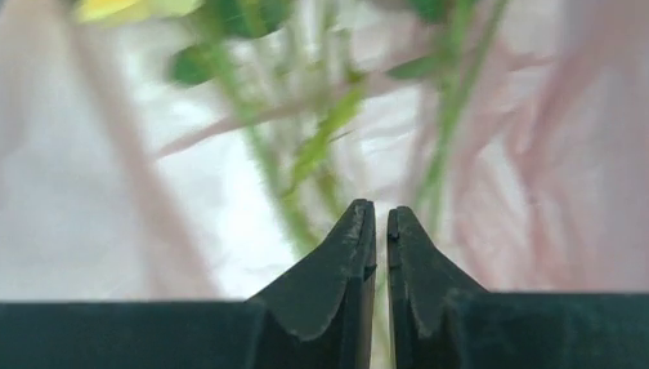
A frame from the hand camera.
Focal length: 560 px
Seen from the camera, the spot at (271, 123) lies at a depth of 0.292 meters.
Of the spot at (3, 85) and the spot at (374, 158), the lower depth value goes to the spot at (3, 85).
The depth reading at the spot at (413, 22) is 0.320 meters.
